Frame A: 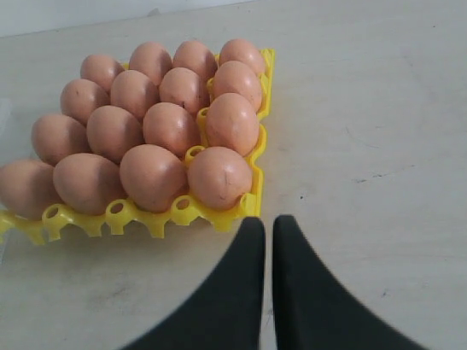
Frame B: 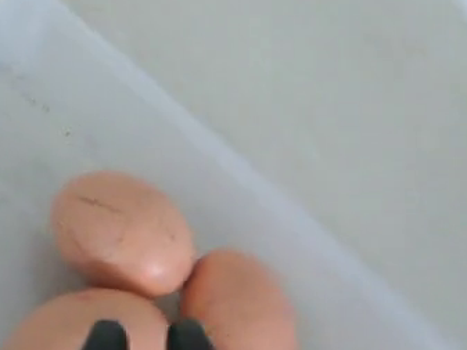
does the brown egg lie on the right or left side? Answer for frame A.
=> left
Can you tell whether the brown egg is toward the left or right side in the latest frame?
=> left
